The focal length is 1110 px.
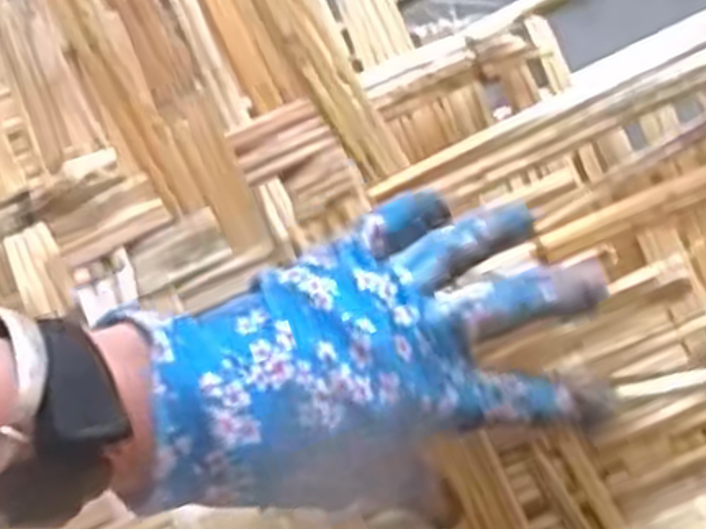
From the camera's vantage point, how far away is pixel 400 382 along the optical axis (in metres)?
0.37

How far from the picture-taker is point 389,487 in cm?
45.9

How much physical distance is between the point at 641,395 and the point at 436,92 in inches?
5.94

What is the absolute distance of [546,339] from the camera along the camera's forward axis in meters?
0.45

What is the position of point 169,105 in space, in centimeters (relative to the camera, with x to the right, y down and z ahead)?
(-7.7, -6.7, 46.9)

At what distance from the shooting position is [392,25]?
0.50 m

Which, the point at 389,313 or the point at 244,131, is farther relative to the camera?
the point at 244,131

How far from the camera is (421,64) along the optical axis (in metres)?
0.47

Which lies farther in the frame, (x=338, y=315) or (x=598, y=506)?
(x=598, y=506)

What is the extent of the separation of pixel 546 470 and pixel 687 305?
88mm

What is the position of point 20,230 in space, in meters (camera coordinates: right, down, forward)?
(-0.143, -0.015, 0.485)

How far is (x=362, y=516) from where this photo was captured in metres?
0.46

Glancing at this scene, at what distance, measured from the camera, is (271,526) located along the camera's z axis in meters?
0.46

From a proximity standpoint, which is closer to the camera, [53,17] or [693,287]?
[693,287]

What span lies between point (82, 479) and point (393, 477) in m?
0.15

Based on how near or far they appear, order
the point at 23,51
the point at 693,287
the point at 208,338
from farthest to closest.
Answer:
the point at 23,51 > the point at 693,287 > the point at 208,338

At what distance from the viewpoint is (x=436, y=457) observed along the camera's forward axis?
1.508 ft

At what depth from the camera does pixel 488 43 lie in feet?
1.54

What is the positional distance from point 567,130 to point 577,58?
0.197ft

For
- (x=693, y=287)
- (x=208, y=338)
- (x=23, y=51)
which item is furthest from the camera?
(x=23, y=51)

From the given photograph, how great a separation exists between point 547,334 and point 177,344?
0.16 m

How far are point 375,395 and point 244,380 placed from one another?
0.04 m

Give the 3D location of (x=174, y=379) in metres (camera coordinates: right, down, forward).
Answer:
(-0.056, 0.036, 0.353)
